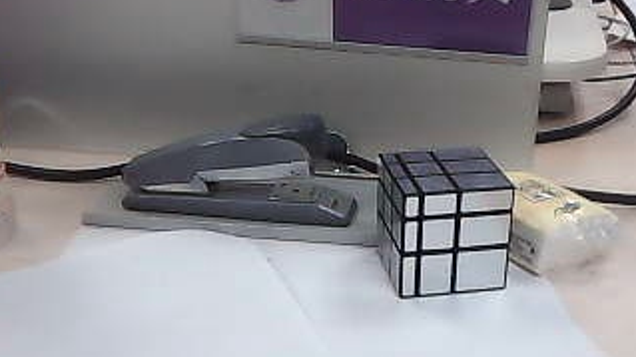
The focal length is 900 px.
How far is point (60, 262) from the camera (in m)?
0.482
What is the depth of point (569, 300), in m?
0.464
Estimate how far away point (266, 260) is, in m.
0.491
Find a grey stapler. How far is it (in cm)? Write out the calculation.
Location: (246, 174)
Edge pixels: (237, 218), (243, 128)
Size in pixels = √((243 − 237)² + (218 − 128)²) = 90 px
True size ≈ 5.1 cm
Distance from the camera = focal length × true size / size in pixels = 900 × 5.1 / 90 = 51.0 cm
